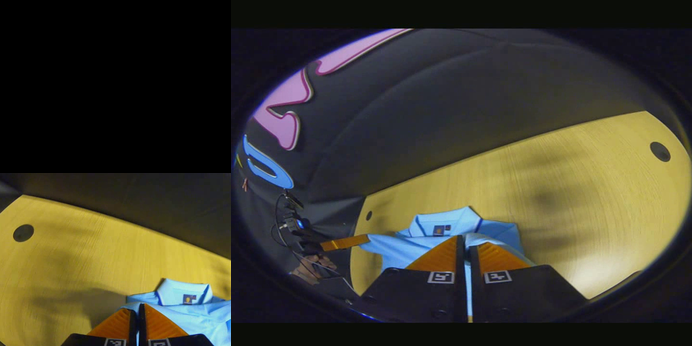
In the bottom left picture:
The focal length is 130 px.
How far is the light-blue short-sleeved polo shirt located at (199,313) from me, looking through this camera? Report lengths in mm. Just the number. 204
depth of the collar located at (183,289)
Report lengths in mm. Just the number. 255
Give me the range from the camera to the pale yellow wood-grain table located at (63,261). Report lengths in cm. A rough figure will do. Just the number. 23
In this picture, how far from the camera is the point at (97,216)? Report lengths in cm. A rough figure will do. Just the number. 29
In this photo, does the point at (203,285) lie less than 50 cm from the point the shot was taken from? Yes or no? yes
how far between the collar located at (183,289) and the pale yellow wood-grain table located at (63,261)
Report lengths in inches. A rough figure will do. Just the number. 10
